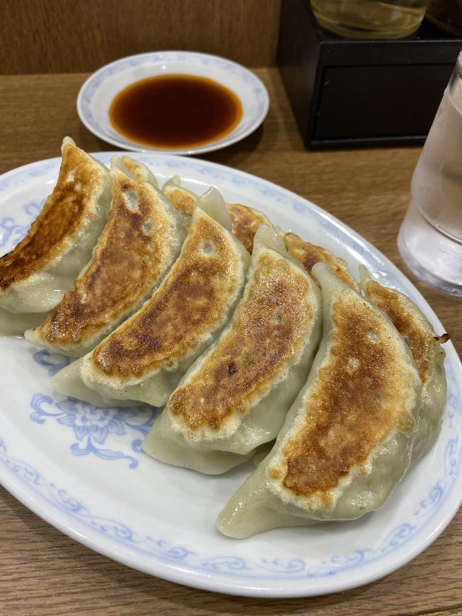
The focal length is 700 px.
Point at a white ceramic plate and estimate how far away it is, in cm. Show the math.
Pixel: (169, 64)
Edges: (77, 97), (267, 93)
Size in pixels = sqrt((267 - 77)^2 + (97 - 93)^2) = 190 px
Actual size: about 10.8 cm
Depth = focal length * actual size / size in pixels = 700 * 10.8 / 190 = 39.8 cm
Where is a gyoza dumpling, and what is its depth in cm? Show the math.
Pixel: (338, 424)
Edges: (291, 524), (386, 317)
Size in pixels = sqrt((386 - 291)^2 + (524 - 317)^2) = 228 px
Actual size: about 7.4 cm
Depth = focal length * actual size / size in pixels = 700 * 7.4 / 228 = 22.7 cm
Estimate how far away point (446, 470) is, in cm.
24.0
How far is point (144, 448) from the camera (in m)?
0.249
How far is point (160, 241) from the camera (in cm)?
26.4
